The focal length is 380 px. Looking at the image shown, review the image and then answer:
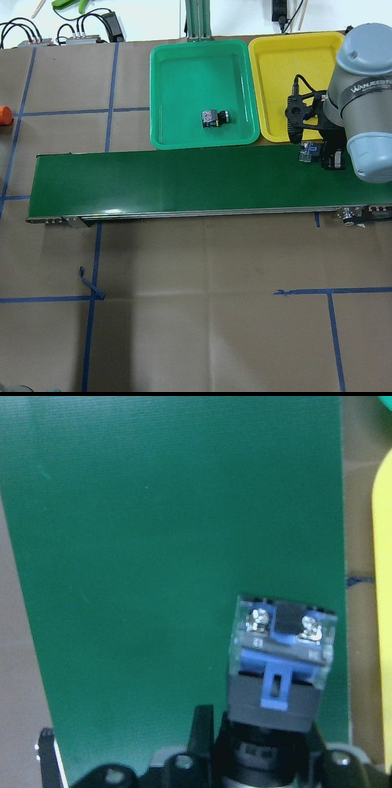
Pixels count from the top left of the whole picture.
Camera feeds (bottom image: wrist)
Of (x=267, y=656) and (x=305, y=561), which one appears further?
(x=305, y=561)

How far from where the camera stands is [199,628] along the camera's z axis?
18.0cm

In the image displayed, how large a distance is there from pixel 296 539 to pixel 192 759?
4.11 inches

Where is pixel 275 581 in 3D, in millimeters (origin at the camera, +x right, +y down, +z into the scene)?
(37, -5, 175)

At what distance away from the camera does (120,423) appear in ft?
0.522

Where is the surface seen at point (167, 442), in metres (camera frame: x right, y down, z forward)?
(-0.012, -0.064, 0.161)

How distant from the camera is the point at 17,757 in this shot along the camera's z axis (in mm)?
275

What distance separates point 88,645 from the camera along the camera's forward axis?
0.181 meters

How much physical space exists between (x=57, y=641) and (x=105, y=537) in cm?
5.3

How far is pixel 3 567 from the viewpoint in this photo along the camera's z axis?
0.245 m

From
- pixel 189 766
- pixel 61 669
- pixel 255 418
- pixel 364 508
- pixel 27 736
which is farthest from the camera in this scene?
pixel 27 736

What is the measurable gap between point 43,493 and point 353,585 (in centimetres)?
19.2

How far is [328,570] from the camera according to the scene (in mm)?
174

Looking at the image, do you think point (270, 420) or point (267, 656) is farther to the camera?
point (270, 420)

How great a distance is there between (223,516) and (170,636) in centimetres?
6.1

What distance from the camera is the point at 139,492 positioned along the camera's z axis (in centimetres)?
16.6

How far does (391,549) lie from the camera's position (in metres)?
0.213

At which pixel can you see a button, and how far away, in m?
(282, 665), 0.119 m
